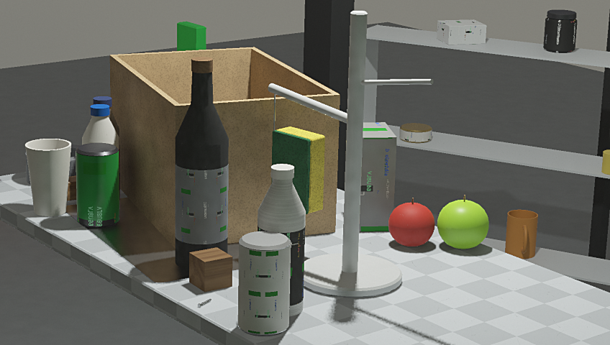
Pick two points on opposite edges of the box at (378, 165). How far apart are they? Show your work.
Real span ≈ 17.3 cm
Edge pixels: (376, 231), (380, 122)
Apparent span = √((380 − 376)² + (231 − 122)²) = 109 px
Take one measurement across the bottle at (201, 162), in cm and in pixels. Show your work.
Real span ≈ 27.5 cm
Edge pixels: (201, 57), (201, 249)
Apparent span = 249 − 57 = 192 px
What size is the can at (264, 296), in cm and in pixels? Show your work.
Real span ≈ 13.2 cm
Edge pixels: (264, 231), (264, 336)
Apparent span = 336 − 231 = 105 px
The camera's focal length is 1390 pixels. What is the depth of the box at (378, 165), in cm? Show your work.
Distance = focal length × real span ÷ apparent span = 1390 × 17.3 ÷ 109 = 220.6 cm
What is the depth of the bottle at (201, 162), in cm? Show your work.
Distance = focal length × real span ÷ apparent span = 1390 × 27.5 ÷ 192 = 199.1 cm
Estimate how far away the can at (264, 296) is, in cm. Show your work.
Distance = focal length × real span ÷ apparent span = 1390 × 13.2 ÷ 105 = 174.7 cm
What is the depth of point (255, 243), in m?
1.75
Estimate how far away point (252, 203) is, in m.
2.11
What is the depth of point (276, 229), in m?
1.80
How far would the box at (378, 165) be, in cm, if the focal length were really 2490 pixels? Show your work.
Distance = focal length × real span ÷ apparent span = 2490 × 17.3 ÷ 109 = 395.2 cm
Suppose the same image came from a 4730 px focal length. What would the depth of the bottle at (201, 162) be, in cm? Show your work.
Distance = focal length × real span ÷ apparent span = 4730 × 27.5 ÷ 192 = 677.5 cm
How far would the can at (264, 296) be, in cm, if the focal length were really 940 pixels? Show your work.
Distance = focal length × real span ÷ apparent span = 940 × 13.2 ÷ 105 = 118.2 cm
